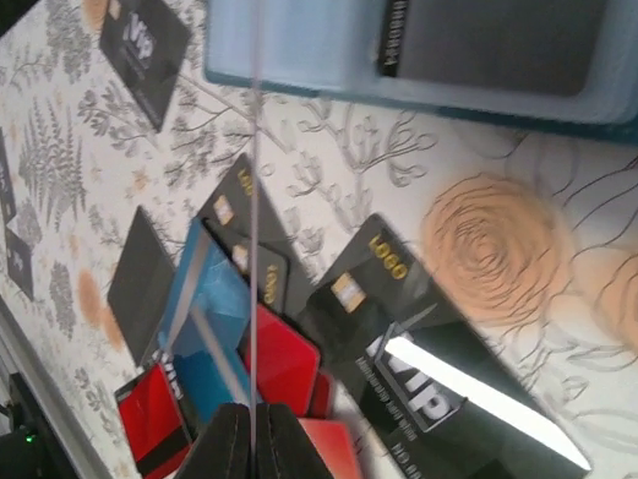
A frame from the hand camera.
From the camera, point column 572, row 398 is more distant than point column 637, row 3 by 1.2 inches.
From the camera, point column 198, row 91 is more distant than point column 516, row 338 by 3.3 inches.
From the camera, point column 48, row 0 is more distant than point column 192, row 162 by 4.0 inches.
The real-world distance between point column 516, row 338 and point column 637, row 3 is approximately 3.0 inches.
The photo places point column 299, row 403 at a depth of 7.7 inches.
